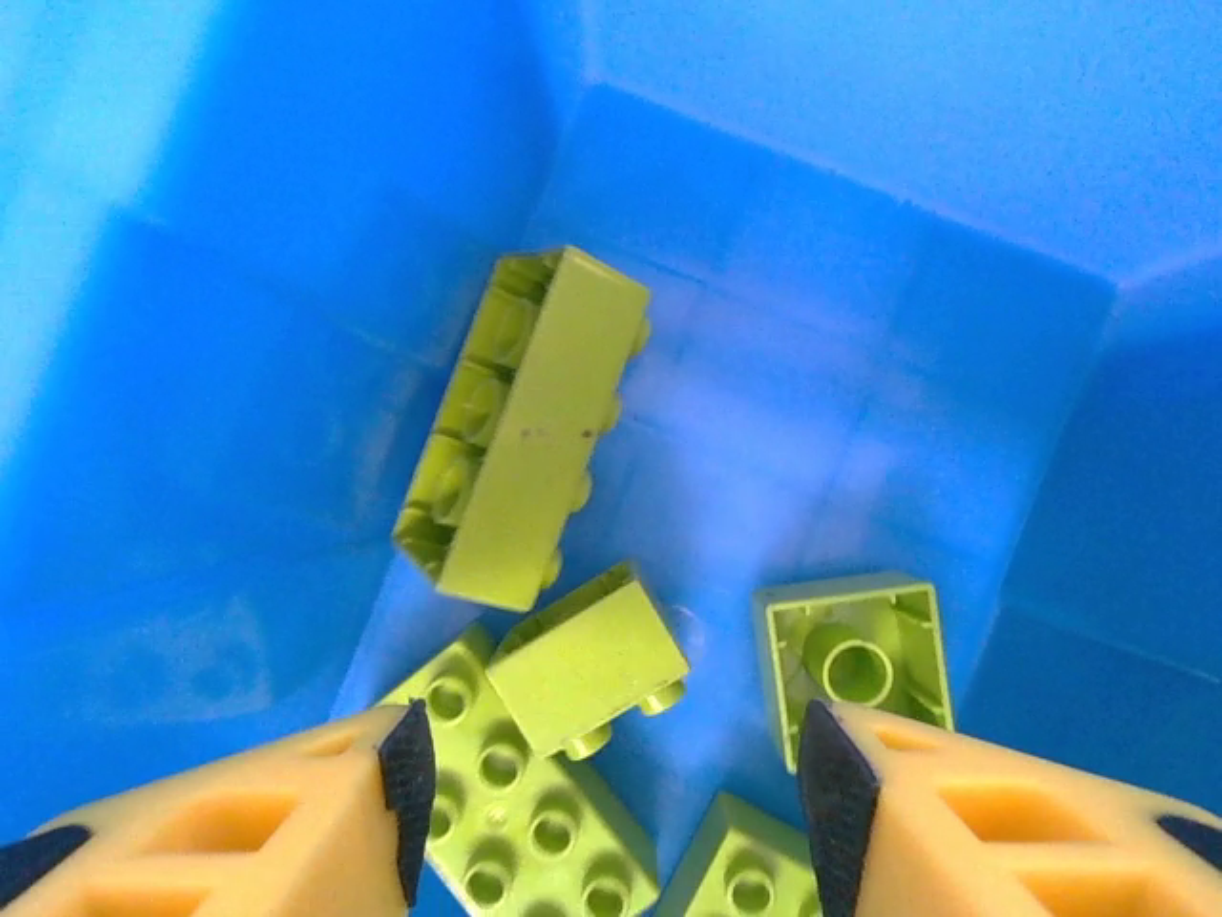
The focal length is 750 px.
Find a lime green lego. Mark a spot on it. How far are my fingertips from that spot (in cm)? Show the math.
Where the fingertips would meet: at (614, 744), depth ≈ 9.3 cm
Lime green lego: at (499, 482), depth ≈ 13.1 cm
Ahead = object depth - fingertip depth = 13.1 - 9.3 = 3.8 cm
Right of the fingertips ≈ -1.9 cm
Down from the fingertips ≈ -3.1 cm
Straight-line distance = √(ahead² + right² + down²) = √(3.8² + (-1.9)² + (-3.1)²) = 5.3 cm
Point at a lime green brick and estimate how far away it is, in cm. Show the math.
Location: (596, 658)
Opposite edges: (512, 714), (665, 623)
Apparent span = √((665 - 512)² + (714 - 623)²) = 178 px
True span ≈ 3.2 cm
Distance = focal length × true span / apparent span = 750 × 3.2 / 178 = 13.5 cm
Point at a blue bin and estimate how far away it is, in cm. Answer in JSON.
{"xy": [923, 234], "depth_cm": 16.2}
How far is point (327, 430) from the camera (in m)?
0.11
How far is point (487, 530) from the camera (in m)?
0.13
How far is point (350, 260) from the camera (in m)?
0.10
